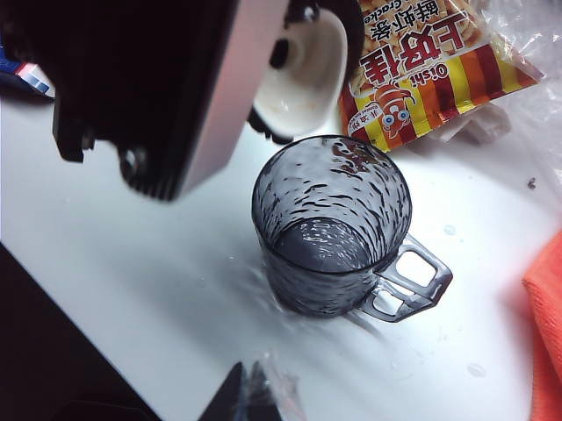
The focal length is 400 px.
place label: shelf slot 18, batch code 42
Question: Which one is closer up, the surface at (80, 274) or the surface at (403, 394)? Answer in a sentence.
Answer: The surface at (403, 394) is nearer.

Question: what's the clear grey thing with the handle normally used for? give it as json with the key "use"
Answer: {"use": "holding drinks"}

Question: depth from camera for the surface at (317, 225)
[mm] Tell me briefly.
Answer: Estimated at 280 millimetres.

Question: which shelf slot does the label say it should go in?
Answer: slot 18

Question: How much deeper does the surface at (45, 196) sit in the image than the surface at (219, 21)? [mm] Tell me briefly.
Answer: 225 millimetres behind.

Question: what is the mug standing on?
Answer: a white tabletop

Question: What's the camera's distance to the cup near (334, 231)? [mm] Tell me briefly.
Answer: About 279 millimetres from the camera.

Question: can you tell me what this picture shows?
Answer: a see-through grey mug sits on a white table near an oishi snack packet and some orange-red cloth, with dark gripper parts in the foreground.

